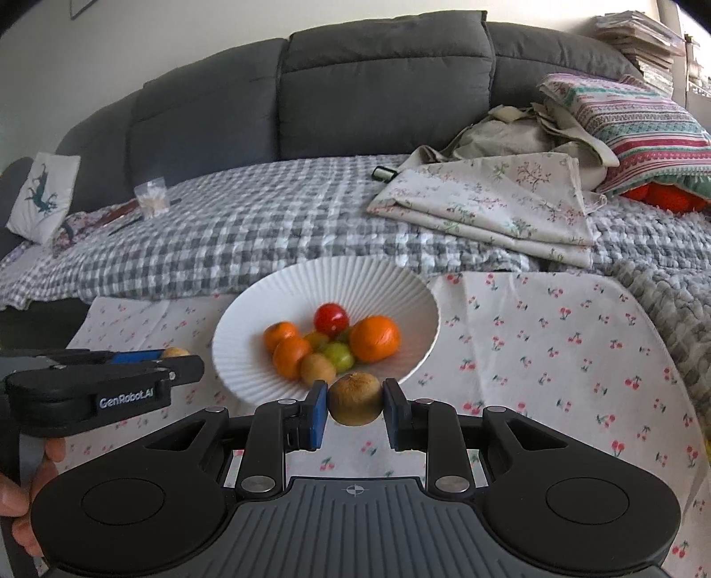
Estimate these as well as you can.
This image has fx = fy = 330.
(1) Given the white ribbed bowl and the cherry-print cloth @ (566,350), return the one closer to the camera. Tell me briefly.
Solution: The cherry-print cloth is closer to the camera.
(2) What's the minimum gripper opening that fits around the red tomato? No need to be exact. Tell me briefly.
Solution: Probably around 32 mm.
(3) Report the depth value at the red tomato. No need to be exact. Tell me briefly.
Solution: It's about 311 mm away.
